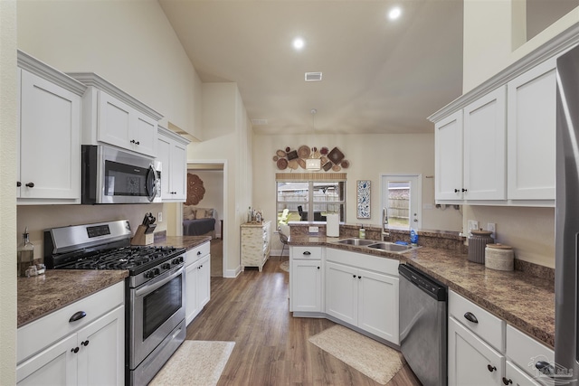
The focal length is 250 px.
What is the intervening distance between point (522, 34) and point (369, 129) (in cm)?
475

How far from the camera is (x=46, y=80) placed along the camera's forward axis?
1.40 m

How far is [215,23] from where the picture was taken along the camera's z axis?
10.4ft

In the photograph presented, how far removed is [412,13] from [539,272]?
2901 mm

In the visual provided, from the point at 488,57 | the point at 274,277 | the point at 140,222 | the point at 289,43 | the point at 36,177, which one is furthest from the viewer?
the point at 274,277

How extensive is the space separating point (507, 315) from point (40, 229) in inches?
108

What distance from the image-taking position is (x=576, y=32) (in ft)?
3.64

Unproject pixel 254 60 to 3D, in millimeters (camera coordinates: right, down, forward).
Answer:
(-540, -2062, 3844)

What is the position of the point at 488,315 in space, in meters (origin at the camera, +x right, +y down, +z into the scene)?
(0.99, 0.61, 1.23)

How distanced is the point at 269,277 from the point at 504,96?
4078 mm

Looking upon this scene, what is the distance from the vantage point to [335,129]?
6.42 metres

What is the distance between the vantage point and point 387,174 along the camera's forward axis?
6.58m

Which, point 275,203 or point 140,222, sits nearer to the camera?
point 140,222

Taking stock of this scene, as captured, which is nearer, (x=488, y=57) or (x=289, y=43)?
(x=488, y=57)

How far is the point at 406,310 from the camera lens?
204 cm

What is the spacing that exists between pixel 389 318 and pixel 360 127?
4.97 meters

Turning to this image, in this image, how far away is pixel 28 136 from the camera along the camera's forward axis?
1312mm

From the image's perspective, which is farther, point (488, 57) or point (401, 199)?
point (401, 199)

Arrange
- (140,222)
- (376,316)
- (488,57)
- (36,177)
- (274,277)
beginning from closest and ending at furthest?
(36,177)
(488,57)
(376,316)
(140,222)
(274,277)

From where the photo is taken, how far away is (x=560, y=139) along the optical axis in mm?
698

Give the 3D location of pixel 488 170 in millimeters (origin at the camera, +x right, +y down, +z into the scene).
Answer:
(1327, -151, 1657)

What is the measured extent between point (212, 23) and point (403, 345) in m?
4.15

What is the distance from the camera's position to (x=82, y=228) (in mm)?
1971
